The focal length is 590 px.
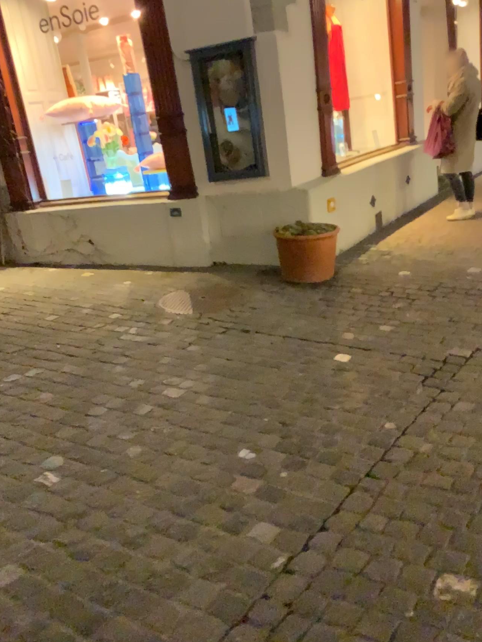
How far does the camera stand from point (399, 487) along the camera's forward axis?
216cm

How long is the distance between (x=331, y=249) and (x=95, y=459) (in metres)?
2.78

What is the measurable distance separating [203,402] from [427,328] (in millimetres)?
1491

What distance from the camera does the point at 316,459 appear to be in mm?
2401

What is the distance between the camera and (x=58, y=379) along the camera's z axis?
3.37 m

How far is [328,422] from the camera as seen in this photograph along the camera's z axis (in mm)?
2668

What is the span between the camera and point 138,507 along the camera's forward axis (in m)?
2.19

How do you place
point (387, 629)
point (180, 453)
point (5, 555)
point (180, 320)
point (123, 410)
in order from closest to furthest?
point (387, 629), point (5, 555), point (180, 453), point (123, 410), point (180, 320)

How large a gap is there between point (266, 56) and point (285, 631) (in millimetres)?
4274

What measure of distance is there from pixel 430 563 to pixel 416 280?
3.02 metres

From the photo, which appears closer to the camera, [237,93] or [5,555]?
[5,555]

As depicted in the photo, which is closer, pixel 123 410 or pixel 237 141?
pixel 123 410

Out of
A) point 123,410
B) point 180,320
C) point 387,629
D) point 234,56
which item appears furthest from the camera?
point 234,56

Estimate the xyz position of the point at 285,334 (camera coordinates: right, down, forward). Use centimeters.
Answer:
(28, 8, 368)

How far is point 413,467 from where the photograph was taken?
2271 millimetres

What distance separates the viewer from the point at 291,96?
15.9 ft

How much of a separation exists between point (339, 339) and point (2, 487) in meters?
2.00

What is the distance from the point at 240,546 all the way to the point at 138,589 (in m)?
0.35

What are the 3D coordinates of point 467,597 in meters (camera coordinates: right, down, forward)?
(0.61, 0.75, 1.62)

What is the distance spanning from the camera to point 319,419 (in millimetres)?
2696

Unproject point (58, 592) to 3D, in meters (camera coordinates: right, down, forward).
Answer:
(-0.56, 0.84, 1.83)

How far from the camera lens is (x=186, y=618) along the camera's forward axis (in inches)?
66.9

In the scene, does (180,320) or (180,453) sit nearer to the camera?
(180,453)
